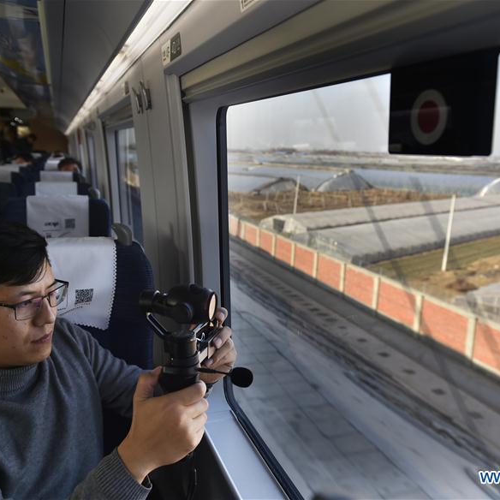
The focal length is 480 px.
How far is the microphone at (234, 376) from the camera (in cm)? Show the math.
Edges: (198, 367), (249, 386)
Physical size across the view ~ 11.8 cm
Size in pixels = sqrt((249 - 198)**2 + (386 - 367)**2) = 54 px
Depth = focal length * physical size / size in pixels = 480 * 11.8 / 54 = 104.9 cm
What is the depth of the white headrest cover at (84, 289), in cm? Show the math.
Edges: (82, 237), (83, 326)
Physical size across the view ~ 33.5 cm
Size in pixels = sqrt((83 - 82)**2 + (326 - 237)**2) = 89 px
Depth = focal length * physical size / size in pixels = 480 * 33.5 / 89 = 180.7 cm
